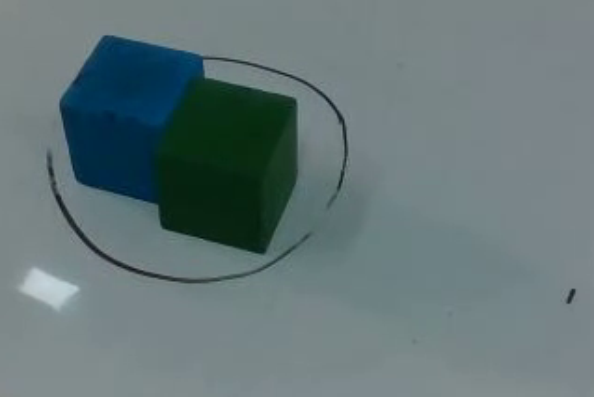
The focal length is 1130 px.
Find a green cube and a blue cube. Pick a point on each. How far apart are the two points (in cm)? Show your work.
Green cube: at (226, 164), depth ≈ 46.4 cm
Blue cube: at (118, 103), depth ≈ 48.8 cm
Offset across the image ≈ 5.5 cm
Depth offset = 48.8 − 46.4 = 2.4 cm
Distance = √(offset across the image² + depth offset²) = √(5.5² + 2.4²) = 6.0 cm
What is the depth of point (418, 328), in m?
0.468
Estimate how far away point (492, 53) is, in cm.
58.0
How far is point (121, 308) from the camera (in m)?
0.483
